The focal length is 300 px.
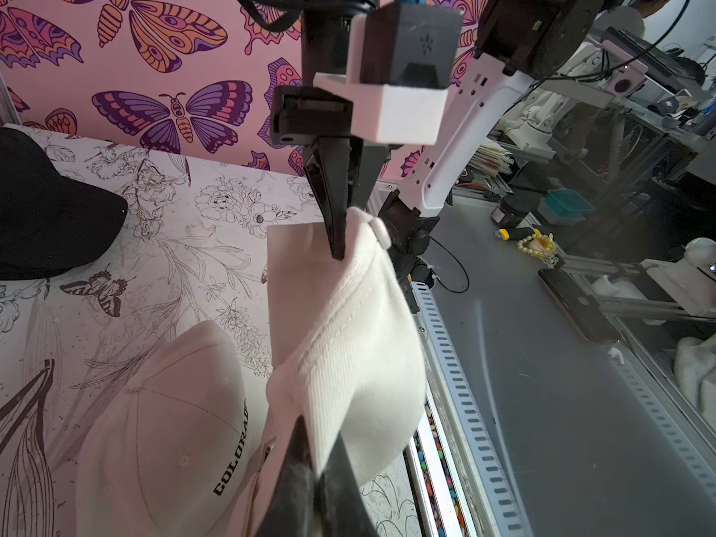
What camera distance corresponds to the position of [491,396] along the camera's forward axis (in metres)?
0.497

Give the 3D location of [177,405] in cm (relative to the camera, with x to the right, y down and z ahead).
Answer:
(-15.7, 11.1, 24.4)

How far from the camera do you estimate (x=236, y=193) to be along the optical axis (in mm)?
593

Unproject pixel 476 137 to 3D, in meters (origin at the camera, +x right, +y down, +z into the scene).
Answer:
(0.153, -0.163, 0.420)

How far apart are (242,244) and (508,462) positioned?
50.0 centimetres

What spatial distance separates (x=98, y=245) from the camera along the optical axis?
1.267 feet

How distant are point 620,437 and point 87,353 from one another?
77.2 centimetres

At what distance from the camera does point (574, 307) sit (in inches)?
26.91

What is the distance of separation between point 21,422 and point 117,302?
15.1 cm

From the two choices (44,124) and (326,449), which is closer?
(326,449)

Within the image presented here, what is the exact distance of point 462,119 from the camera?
16.12 inches

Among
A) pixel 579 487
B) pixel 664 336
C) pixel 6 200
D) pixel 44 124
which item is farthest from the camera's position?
pixel 664 336

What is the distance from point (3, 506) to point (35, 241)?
0.280 meters

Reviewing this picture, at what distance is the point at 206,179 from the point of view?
58.8 cm

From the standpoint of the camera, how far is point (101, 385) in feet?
1.024

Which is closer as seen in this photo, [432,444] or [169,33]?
[432,444]

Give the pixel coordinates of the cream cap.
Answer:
[358,352]

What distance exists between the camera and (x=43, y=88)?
51.3 cm
